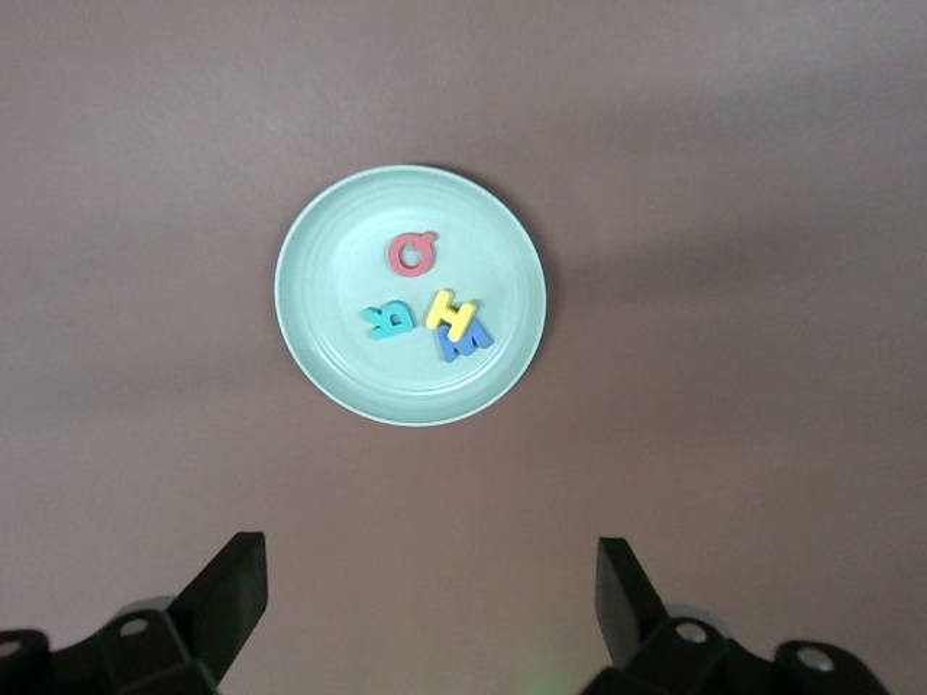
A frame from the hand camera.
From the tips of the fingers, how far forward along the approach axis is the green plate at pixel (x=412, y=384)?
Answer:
Only counting the approach direction, the green plate at pixel (x=412, y=384) is forward of the fingertip plane by 29.5 cm.
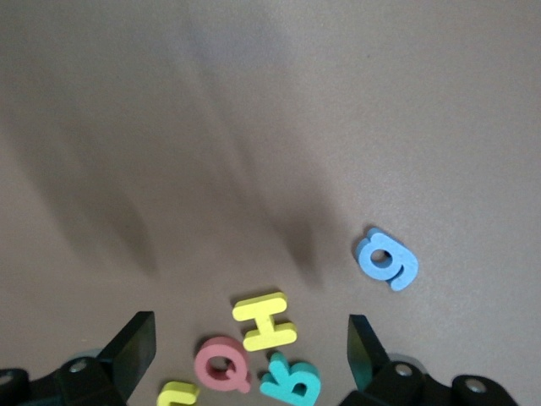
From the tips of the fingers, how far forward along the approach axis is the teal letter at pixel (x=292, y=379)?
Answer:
Only counting the approach direction, the teal letter at pixel (x=292, y=379) is forward of the fingertip plane by 2.5 cm.
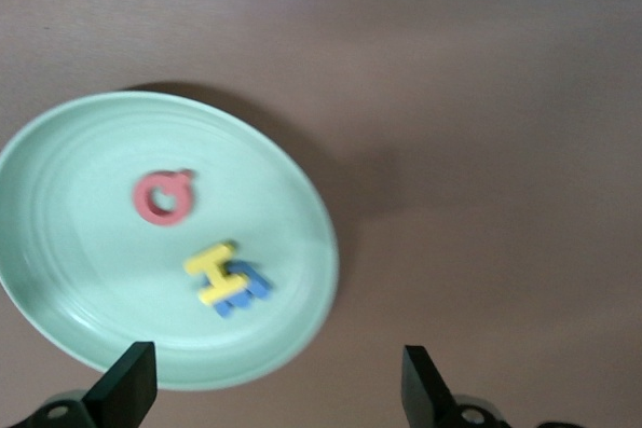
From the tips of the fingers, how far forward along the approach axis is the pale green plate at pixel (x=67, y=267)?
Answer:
Only counting the approach direction, the pale green plate at pixel (x=67, y=267) is forward of the fingertip plane by 10.3 cm.
